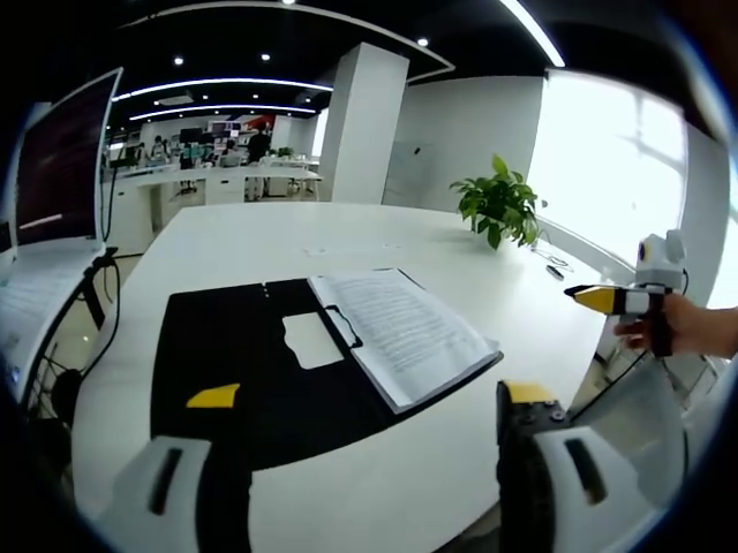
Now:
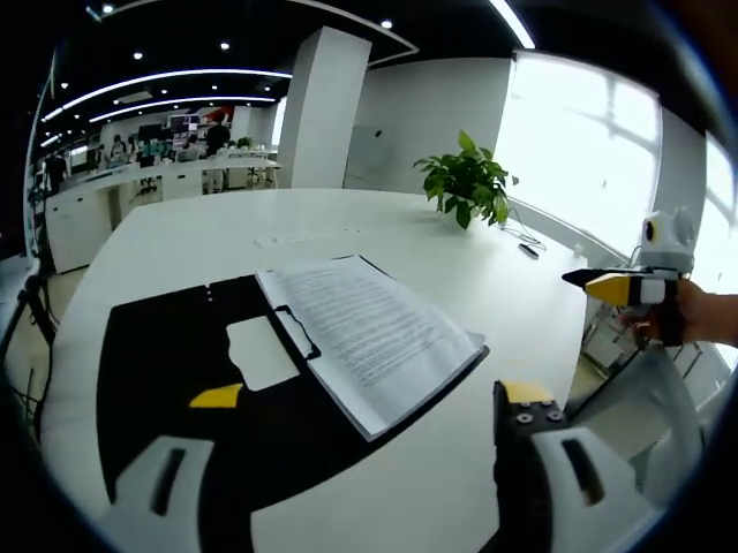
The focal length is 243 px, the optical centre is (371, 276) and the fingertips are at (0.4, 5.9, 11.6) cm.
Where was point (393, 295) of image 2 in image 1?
[424, 304]
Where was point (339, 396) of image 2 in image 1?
[376, 378]
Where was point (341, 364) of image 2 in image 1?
[379, 354]
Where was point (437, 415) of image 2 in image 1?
[453, 401]
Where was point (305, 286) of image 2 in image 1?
[351, 291]
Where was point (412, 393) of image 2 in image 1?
[434, 380]
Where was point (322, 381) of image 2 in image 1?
[362, 365]
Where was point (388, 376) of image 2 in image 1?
[415, 365]
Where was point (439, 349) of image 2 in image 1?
[459, 349]
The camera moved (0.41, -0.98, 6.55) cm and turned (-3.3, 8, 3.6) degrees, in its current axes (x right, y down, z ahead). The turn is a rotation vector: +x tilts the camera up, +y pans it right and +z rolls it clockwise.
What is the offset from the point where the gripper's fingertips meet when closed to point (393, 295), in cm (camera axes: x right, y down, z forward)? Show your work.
Same point in image 1: (424, 304)
Lens distortion: small
Corrected for the turn = (424, 304) rotated by (3.3, -8, -3.6) degrees = (390, 287)
Parallax in y = 287 - 295 = -8 px, too small to triangulate
Depth by eye ≈ 37.6 cm
Right of the camera = (x - centre x) × depth / focal length = (393 - 371) × 37.6 / 243 = 3.4 cm
Down from the camera = (y - centre y) × depth / focal length = (295 - 276) × 37.6 / 243 = 2.9 cm
From the fingertips = (right, down, depth) - fingertips = (3.4, 2.9, 37.6) - (0.4, 5.9, 11.6) = (3.0, -3.0, 26.0) cm
Would the fingertips close on that exact spot? no
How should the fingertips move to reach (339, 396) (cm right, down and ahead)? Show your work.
Same point in image 1: (376, 378)
Lens distortion: too large to triangulate
Depth by eye ≈ 20.8 cm
Right of the camera ≈ -3.0 cm
Down from the camera ≈ 11.4 cm
From the fingertips = (right, down, depth) - fingertips = (-3.0, 11.4, 20.8) - (0.4, 5.9, 11.6) = (-3.4, 5.5, 9.2) cm
Would the fingertips close on that exact spot? no
